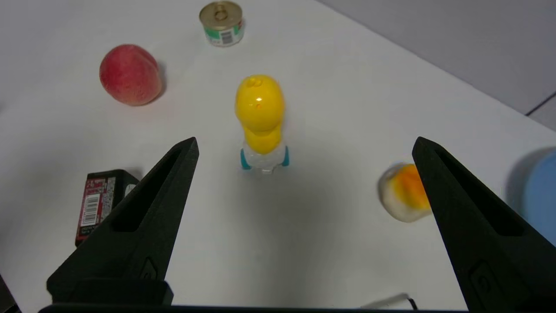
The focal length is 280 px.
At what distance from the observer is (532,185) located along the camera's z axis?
0.322 m

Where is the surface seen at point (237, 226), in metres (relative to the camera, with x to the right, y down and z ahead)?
(-0.048, 0.077, 0.317)

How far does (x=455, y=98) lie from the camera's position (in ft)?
1.321

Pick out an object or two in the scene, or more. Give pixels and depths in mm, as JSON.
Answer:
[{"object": "duck", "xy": [261, 118], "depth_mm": 259}]

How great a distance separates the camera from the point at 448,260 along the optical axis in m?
0.300

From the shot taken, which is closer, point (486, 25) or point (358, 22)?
point (486, 25)

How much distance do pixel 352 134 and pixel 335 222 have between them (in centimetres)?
12.3

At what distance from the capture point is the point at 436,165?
0.098 m

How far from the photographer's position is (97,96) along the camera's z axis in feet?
1.326

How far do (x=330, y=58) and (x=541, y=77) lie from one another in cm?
26.8

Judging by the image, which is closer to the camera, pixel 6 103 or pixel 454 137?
pixel 454 137

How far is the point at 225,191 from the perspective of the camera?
33.6 cm

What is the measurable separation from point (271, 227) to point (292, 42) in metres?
0.302

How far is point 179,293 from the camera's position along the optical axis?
284 millimetres

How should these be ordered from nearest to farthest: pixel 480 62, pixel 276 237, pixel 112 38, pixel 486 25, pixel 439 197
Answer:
pixel 439 197
pixel 276 237
pixel 486 25
pixel 480 62
pixel 112 38

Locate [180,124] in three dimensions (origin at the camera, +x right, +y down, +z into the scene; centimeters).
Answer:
(-13.5, -4.5, 38.1)

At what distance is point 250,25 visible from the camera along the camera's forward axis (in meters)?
0.475

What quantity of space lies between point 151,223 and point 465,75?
474 millimetres
